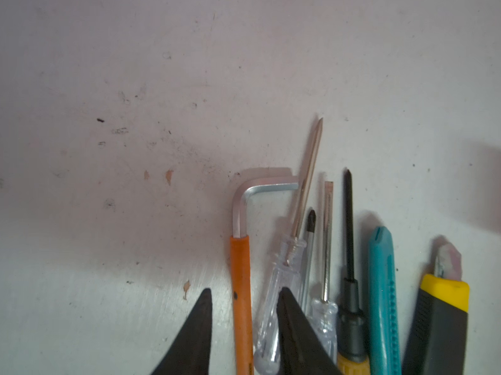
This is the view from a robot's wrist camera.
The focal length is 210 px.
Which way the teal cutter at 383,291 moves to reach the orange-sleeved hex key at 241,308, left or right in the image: left.
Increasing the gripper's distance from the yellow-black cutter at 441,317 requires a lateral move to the left.
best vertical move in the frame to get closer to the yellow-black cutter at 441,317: down
